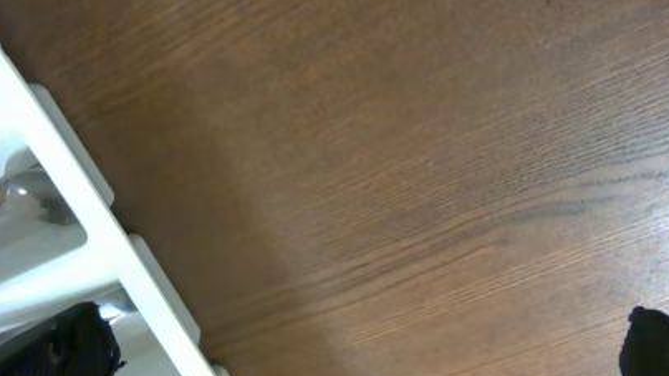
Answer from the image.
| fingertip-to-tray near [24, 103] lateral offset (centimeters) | left by 18.5 |
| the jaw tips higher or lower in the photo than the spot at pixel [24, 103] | lower |
